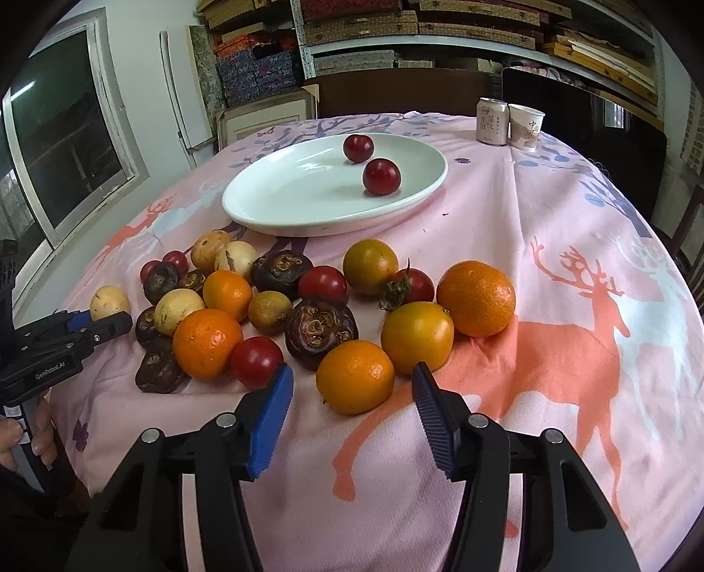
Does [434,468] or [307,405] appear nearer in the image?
[434,468]

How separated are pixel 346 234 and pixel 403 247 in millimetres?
53

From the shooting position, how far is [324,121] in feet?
1.947

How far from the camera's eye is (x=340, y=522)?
0.087 m

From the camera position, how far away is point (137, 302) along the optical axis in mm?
212

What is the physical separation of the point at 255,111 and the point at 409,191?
1.371 m

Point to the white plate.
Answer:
[246,215]

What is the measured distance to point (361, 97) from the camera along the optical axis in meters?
1.014

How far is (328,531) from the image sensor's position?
8.4 centimetres

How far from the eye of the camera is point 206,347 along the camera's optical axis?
5.16 inches

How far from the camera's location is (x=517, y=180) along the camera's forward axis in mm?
283

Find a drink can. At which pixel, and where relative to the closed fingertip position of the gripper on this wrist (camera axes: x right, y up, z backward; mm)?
(492, 121), offset (249, 360, -235)

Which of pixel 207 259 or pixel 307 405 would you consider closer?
pixel 307 405

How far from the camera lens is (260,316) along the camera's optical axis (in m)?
0.161

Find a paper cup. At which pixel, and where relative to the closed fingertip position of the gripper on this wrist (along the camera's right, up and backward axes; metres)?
[526,126], offset (0.308, 0.347, -0.209)

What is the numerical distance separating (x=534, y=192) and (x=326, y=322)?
29.5 cm

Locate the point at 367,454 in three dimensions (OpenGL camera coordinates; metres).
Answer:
(0.006, -0.069, -0.108)

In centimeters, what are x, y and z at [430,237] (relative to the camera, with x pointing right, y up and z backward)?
(6.5, 5.3, -22.0)

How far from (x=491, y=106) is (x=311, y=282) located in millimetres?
467

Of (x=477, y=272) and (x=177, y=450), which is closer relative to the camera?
(x=177, y=450)
